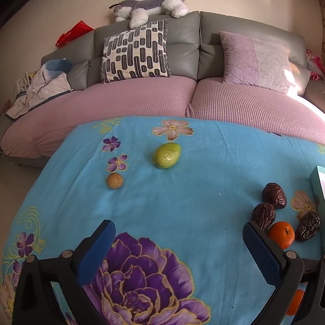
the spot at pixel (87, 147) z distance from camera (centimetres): 31.3
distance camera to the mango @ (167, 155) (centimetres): 24.1
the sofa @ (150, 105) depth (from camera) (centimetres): 46.4
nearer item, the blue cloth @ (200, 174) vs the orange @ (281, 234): orange
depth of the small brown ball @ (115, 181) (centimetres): 22.4
